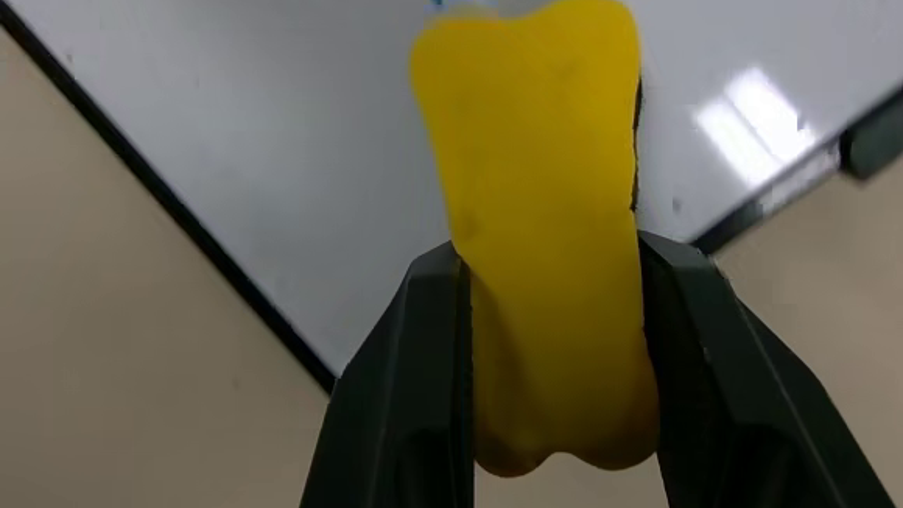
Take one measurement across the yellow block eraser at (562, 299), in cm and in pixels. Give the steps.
True size ≈ 6.2 cm
Edges: (518, 16), (587, 460)
Size in pixels = sqrt((587 - 518)^2 + (460 - 16)^2) = 449 px
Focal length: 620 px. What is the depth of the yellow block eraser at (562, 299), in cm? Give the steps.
Distance = focal length * true size / size in pixels = 620 * 6.2 / 449 = 8.6 cm
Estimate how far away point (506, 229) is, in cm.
8.3
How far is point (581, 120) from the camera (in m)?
0.085
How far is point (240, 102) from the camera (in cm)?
11.9
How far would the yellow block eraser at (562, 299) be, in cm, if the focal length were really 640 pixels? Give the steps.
Distance = focal length * true size / size in pixels = 640 * 6.2 / 449 = 8.8 cm
